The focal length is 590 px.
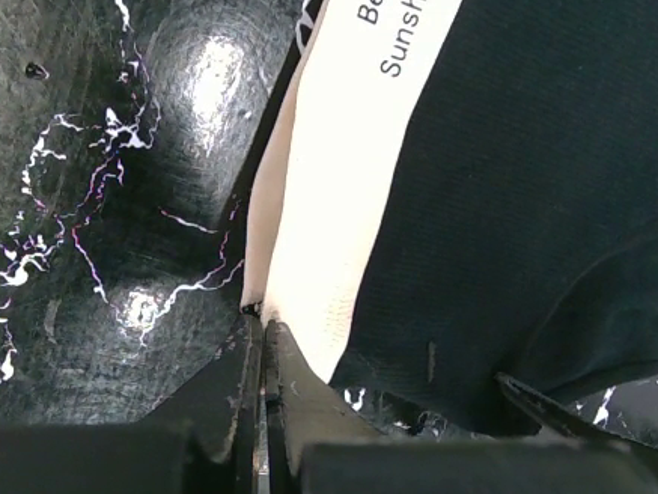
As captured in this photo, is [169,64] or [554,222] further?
[554,222]

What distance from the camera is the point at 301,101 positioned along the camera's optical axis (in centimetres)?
14.8

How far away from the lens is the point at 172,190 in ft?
0.490

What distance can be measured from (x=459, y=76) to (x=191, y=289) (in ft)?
0.313

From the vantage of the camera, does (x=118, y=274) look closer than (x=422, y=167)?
Yes

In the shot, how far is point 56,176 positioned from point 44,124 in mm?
13

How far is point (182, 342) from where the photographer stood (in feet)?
0.550

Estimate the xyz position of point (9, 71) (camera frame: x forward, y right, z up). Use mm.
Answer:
(125, -71, 39)

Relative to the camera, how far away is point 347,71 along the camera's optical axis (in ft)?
0.499

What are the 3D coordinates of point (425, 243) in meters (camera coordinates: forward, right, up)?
(0.183, 0.029, 0.001)

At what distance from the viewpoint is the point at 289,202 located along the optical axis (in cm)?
15.6

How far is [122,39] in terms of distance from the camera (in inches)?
5.17

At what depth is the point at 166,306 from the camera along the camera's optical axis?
161mm

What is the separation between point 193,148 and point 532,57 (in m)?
0.100

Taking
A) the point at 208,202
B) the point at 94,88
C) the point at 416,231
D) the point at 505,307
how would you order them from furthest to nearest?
the point at 505,307 > the point at 416,231 > the point at 208,202 > the point at 94,88

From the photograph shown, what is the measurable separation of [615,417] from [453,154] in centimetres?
15.7

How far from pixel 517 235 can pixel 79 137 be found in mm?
136

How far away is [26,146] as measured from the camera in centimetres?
13.2

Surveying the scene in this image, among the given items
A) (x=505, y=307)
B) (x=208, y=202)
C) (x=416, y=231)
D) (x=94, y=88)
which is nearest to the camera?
(x=94, y=88)

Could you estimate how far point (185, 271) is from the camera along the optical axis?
0.159 metres

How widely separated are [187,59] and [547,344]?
0.162 m

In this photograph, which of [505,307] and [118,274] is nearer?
[118,274]

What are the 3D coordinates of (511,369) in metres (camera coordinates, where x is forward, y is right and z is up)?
(0.220, 0.066, -0.045)
